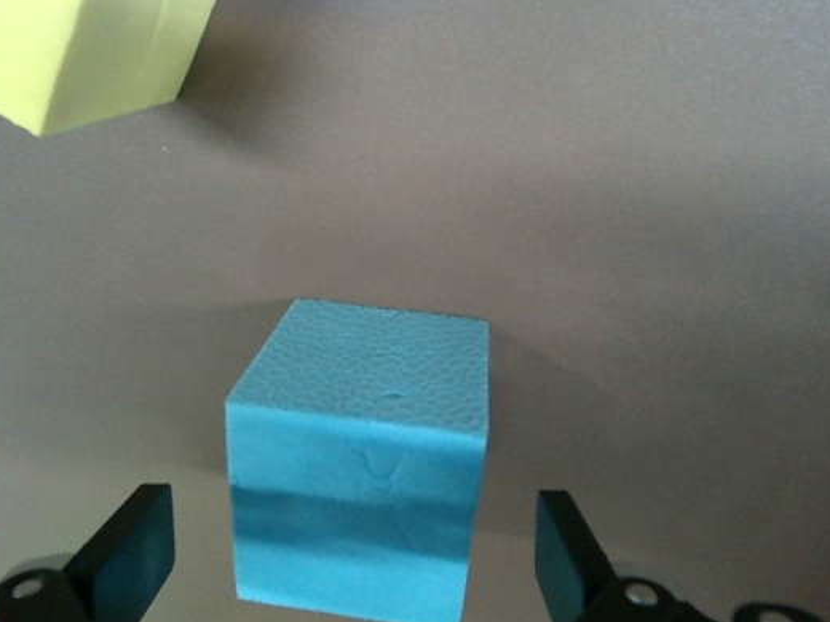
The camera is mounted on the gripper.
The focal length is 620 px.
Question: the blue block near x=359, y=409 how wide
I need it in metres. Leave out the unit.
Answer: 0.055

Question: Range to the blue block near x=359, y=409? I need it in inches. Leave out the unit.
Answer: 5.3

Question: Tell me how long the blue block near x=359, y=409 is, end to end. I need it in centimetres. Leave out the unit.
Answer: 8.0

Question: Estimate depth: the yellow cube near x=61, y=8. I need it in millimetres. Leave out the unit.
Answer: 107

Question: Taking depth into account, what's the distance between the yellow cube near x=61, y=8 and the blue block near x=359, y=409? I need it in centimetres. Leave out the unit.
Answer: 9.4

